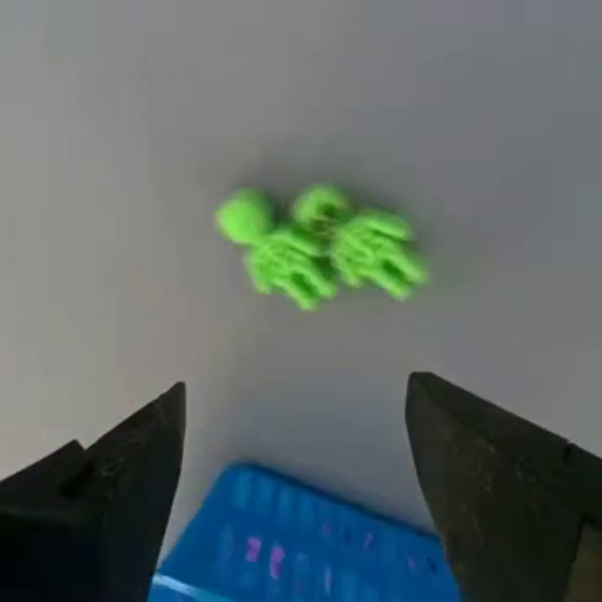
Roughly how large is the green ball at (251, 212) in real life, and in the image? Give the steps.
True size ≈ 1.4 cm
Edge pixels: (227, 237), (266, 198)
Size in the image = √((266 - 227)² + (237 - 198)²) = 55 px
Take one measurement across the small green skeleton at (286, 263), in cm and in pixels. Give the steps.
True size ≈ 3.6 cm
Edge pixels: (221, 209), (328, 298)
Size in the image = √((328 - 221)² + (298 - 209)²) = 139 px
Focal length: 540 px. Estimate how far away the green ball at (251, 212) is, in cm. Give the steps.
Distance = focal length × true size / size in the image = 540 × 1.4 / 55 = 13.7 cm
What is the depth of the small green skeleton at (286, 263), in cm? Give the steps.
Distance = focal length × true size / size in the image = 540 × 3.6 / 139 = 14.0 cm
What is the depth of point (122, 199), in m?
0.153
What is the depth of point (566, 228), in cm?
13.1
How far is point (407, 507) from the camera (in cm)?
18.2
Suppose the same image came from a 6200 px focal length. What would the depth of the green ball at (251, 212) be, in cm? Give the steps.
Distance = focal length × true size / size in the image = 6200 × 1.4 / 55 = 157.8 cm
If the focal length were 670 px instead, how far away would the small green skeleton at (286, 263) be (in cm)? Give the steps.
Distance = focal length × true size / size in the image = 670 × 3.6 / 139 = 17.4 cm
